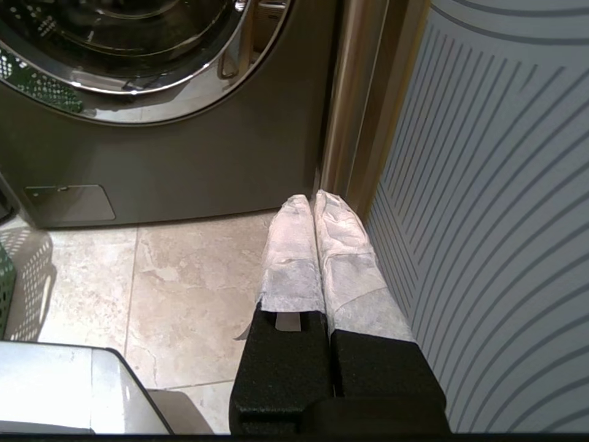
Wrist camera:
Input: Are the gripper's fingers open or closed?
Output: Closed
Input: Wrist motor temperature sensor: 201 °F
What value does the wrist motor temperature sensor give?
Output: The wrist motor temperature sensor gives 201 °F.
Input: What depth would a depth sensor at the camera report for the surface at x=308, y=24? Use a full sentence.
Output: Seen from the camera, the surface at x=308, y=24 lies at a depth of 644 mm.
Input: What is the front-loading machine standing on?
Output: The machine is standing on a tiled floor.
Input: please estimate depth for the pale stone tile floor near x=180, y=276
Use a full sentence.
Output: The pale stone tile floor near x=180, y=276 sits 847 mm from the camera.
Input: In this picture, how far from the camera is the surface at x=394, y=135? Use a full sentence.
Output: The surface at x=394, y=135 has a depth from the camera of 376 mm.
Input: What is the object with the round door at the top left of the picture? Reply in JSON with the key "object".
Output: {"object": "front-loading washer or dryer"}
Input: What's the depth to the surface at x=505, y=236? Use a full sentence.
Output: The distance from the camera to the surface at x=505, y=236 is 228 mm.
